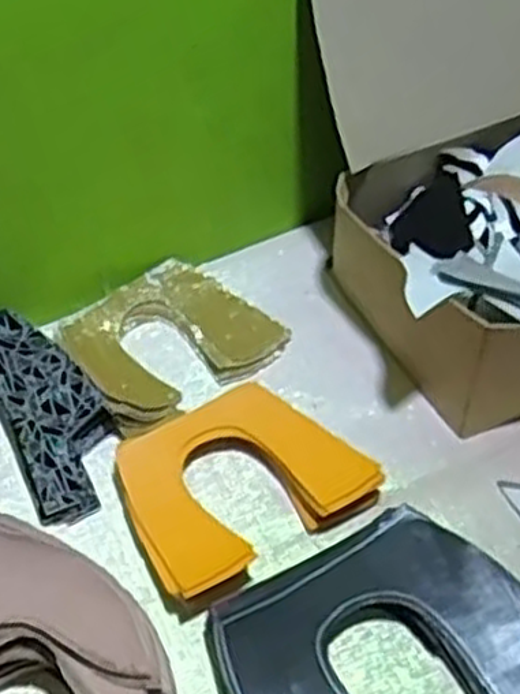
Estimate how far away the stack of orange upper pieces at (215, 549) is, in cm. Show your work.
Edge pixels: (156, 578), (377, 462)
Actual size ~ 17.1 cm
Size in the image = sqrt((377 - 156)**2 + (578 - 462)**2) = 250 px
Focal length ~ 950 px
Distance = focal length * actual size / size in the image = 950 * 17.1 / 250 = 65.0 cm
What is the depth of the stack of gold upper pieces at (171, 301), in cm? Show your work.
Edge pixels: (117, 427), (286, 328)
Actual size ~ 15.6 cm
Size in the image = sqrt((286 - 117)**2 + (427 - 328)**2) = 196 px
Distance = focal length * actual size / size in the image = 950 * 15.6 / 196 = 75.6 cm
